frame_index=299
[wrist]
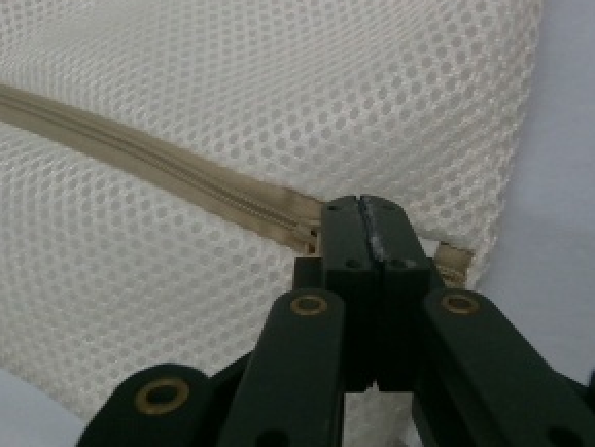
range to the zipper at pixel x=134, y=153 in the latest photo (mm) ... 121
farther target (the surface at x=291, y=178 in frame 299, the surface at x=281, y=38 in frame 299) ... surface at x=281, y=38 in frame 299
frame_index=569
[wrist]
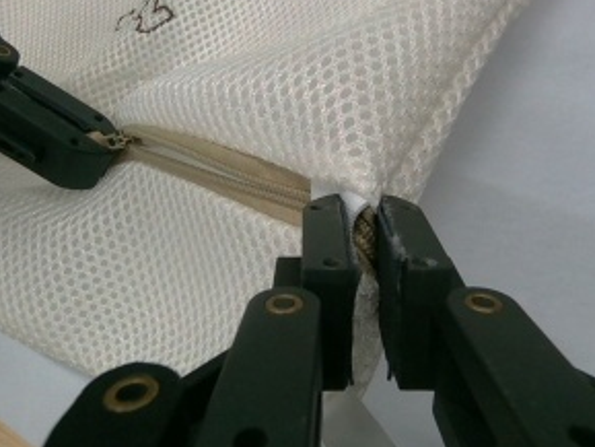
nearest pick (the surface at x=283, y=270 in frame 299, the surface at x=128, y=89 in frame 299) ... surface at x=283, y=270 in frame 299
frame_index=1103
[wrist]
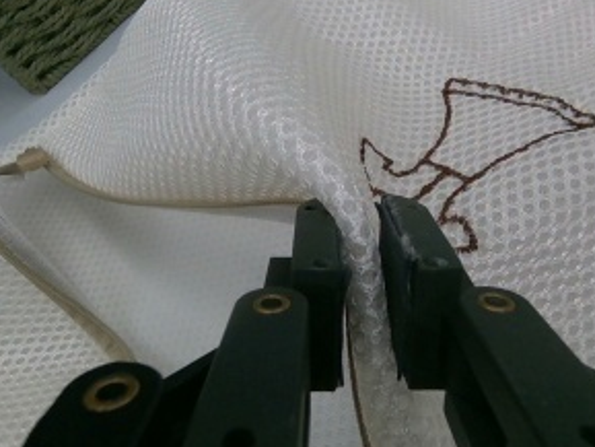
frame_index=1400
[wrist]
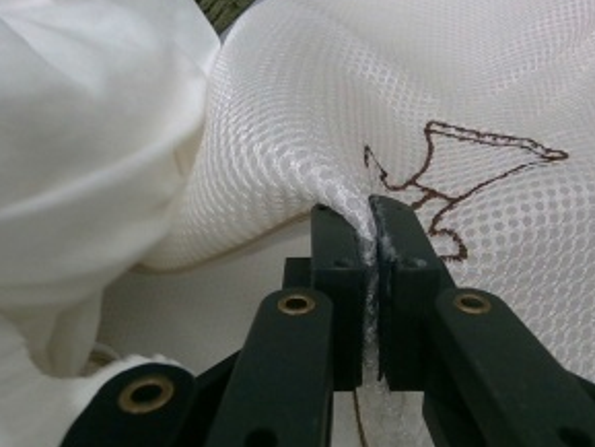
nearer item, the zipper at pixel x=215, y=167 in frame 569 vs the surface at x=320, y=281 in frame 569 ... surface at x=320, y=281 in frame 569
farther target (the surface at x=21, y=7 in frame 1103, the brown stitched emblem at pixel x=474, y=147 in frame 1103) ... surface at x=21, y=7 in frame 1103
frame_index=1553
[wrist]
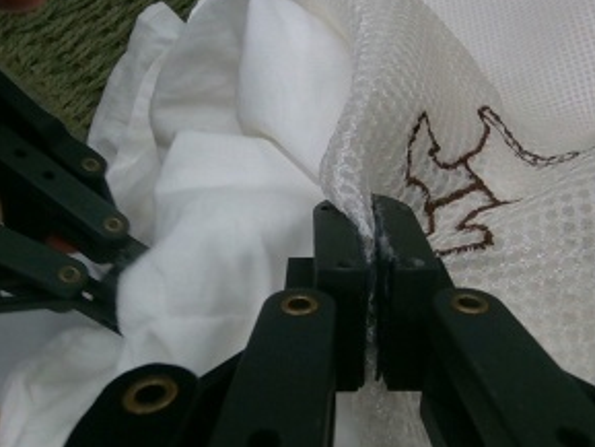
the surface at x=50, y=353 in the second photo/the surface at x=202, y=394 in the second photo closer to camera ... surface at x=202, y=394 in the second photo
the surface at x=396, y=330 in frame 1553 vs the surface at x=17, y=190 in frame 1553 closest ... surface at x=396, y=330 in frame 1553
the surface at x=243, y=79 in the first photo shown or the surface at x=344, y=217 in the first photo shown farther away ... surface at x=243, y=79 in the first photo shown
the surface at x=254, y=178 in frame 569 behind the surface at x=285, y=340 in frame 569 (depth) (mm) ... 65
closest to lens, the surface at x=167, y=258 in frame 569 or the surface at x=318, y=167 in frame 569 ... surface at x=318, y=167 in frame 569
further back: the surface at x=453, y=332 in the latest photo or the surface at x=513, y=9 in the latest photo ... surface at x=513, y=9 in the latest photo
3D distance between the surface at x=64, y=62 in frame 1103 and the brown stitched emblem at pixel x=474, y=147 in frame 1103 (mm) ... 236
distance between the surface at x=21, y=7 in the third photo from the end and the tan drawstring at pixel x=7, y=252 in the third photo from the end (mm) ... 139
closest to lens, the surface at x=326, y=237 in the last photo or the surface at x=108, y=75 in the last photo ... surface at x=326, y=237 in the last photo
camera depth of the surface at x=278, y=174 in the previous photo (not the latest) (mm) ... 124
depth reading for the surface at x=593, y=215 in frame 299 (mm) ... 109
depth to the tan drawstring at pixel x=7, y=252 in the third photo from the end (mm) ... 180
